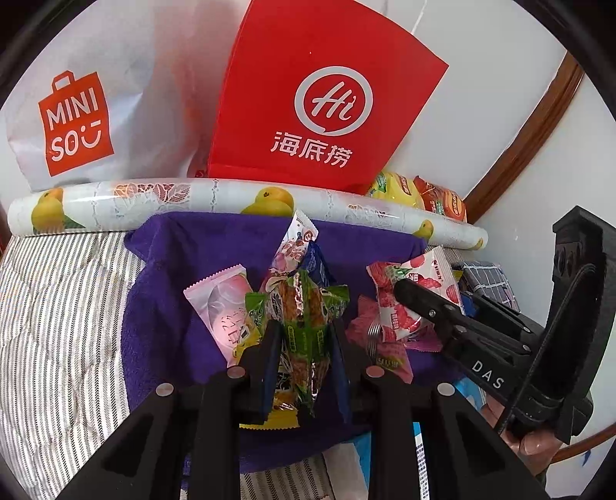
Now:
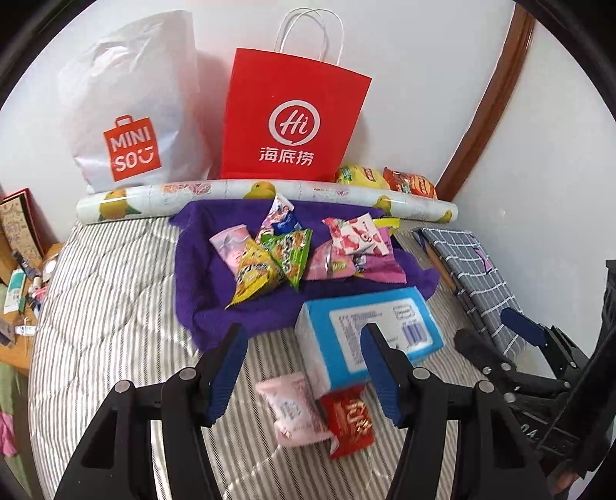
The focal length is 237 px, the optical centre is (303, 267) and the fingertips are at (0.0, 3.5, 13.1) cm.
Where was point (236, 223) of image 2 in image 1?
[229, 262]
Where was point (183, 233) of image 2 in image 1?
[141, 277]
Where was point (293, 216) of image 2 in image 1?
[316, 250]
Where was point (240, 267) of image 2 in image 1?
[236, 351]
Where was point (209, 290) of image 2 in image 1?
[184, 384]
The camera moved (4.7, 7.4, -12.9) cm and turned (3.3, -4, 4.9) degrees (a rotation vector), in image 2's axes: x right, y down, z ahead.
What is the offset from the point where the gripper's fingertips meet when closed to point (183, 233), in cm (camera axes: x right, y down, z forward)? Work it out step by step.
Same point in image 1: (141, 277)
Lens distortion: too large to triangulate
Estimated depth ≈ 26.5 cm
Right of the camera ≈ -14.9 cm
Down from the camera ≈ -4.2 cm
Offset = (right, down, depth) - fingertips = (-14.9, -4.2, 26.5) - (0.0, 3.5, 13.1) = (-14.9, -7.7, 13.4) cm
Is that point where the fingertips would close? no
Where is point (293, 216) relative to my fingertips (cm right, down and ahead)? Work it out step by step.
Same point in image 1: (316, 250)
Lens distortion: small
Corrected for the turn = (316, 250) rotated by (-3.3, 4, -4.9) degrees = (332, 262)
Shift in y = 262 - 216 = 46 px
Pixels from centre = 262 - 267 = -5 px
Depth = (focal length · move down - pixels from centre · move ahead) / shift = (237 · 7.4 - (-5) · (-12.9)) / 46 = (1753.8 - 64.5) / 46 = 1689.3 / 46 = 36.7 cm
Right of the camera = (x - centre x) · depth / focal length = (293 - 303) · 36.7 / 237 = -1.5 cm
Down from the camera = (y - centre y) · depth / focal length = (216 - 267) · 36.7 / 237 = -7.9 cm
Offset = (right, down, depth) - fingertips = (-1.5, -7.9, 36.7) - (0.0, 3.5, 13.1) = (-1.5, -11.4, 23.6) cm
Is that point where the fingertips would close? no
